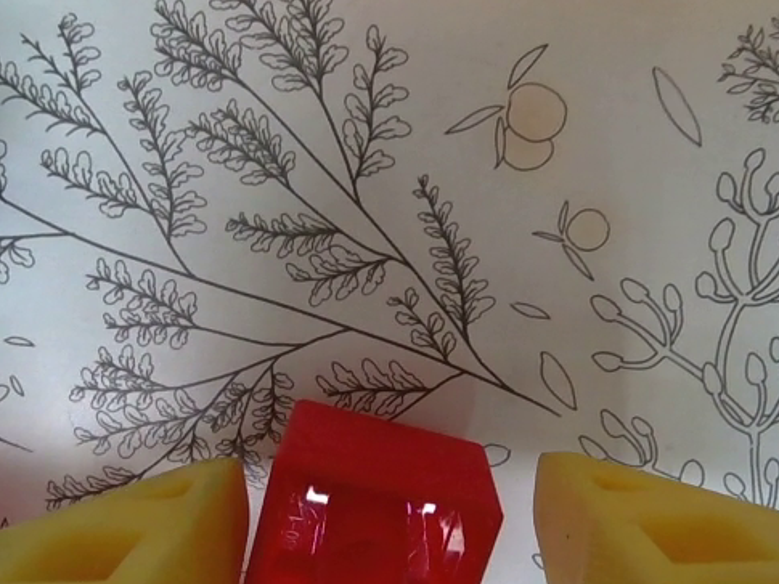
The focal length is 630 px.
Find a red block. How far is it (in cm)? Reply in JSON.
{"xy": [381, 515], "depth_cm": 8.0}
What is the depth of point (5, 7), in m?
0.10
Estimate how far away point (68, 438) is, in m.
0.11
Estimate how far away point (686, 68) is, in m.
0.10
